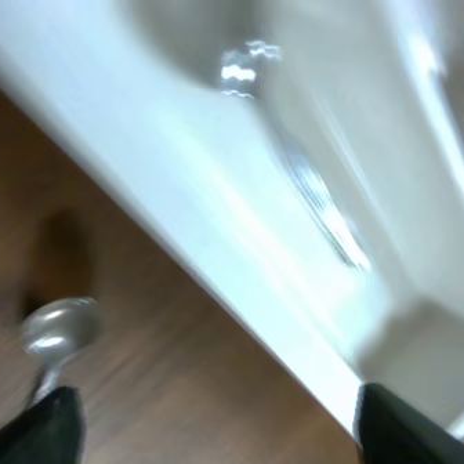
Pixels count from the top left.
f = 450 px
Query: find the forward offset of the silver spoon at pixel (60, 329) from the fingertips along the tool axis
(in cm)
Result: The silver spoon at pixel (60, 329) is 7.3 cm ahead.
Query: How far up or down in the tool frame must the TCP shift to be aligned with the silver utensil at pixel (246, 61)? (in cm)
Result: The up/down offset of the silver utensil at pixel (246, 61) from the tool axis, in gripper coordinates, is 6.2 cm up.
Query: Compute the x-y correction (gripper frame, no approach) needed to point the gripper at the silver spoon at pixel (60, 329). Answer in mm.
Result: To line the gripper up with the silver spoon at pixel (60, 329) in its own frame, it should move 63 mm to the left and 33 mm down.
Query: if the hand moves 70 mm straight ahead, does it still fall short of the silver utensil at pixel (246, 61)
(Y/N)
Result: Y.
